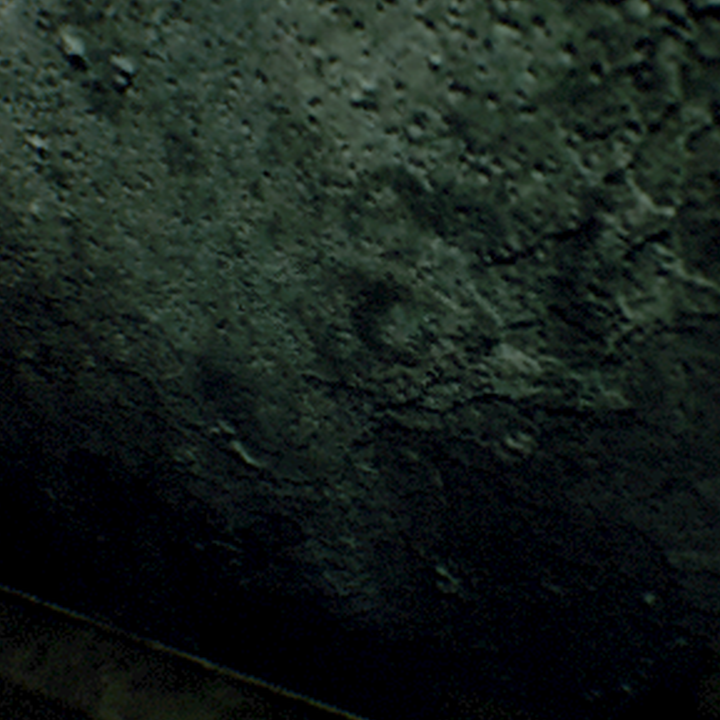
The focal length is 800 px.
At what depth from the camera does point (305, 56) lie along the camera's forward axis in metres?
0.50

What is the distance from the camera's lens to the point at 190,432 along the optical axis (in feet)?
2.63

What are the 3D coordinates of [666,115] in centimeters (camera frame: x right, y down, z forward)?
(17, -13, 40)

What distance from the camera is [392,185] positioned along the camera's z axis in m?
0.52

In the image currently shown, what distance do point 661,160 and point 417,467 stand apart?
33 centimetres

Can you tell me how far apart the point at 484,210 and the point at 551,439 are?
0.59ft

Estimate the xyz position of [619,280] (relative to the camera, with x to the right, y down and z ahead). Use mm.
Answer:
(161, -50, 473)

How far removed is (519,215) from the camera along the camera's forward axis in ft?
1.59

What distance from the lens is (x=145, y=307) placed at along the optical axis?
0.73 m

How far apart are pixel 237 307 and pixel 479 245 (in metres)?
0.24

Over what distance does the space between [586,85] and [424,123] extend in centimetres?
11

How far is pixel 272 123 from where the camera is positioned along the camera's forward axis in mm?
546

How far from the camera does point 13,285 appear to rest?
2.69 ft

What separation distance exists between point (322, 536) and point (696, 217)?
19.3 inches

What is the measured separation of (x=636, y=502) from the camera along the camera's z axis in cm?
56

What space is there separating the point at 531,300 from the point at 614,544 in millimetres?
211

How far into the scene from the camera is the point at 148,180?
2.10 feet

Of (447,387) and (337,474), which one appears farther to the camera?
(337,474)

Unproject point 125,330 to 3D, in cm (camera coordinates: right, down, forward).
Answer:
(-21, -3, 77)
